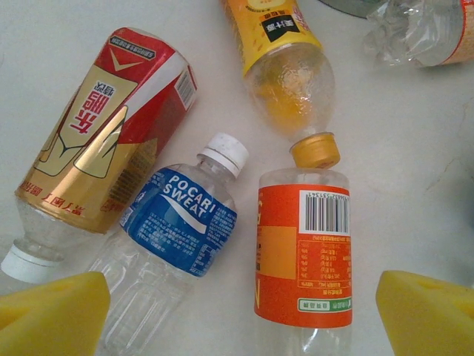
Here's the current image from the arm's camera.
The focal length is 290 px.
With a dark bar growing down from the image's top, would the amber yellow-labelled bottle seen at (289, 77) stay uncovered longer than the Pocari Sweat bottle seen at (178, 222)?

no

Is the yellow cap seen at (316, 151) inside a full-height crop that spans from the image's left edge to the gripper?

no

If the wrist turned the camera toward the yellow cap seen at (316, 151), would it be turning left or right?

right

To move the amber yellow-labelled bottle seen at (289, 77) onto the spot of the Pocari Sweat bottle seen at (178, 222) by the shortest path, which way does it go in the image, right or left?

left

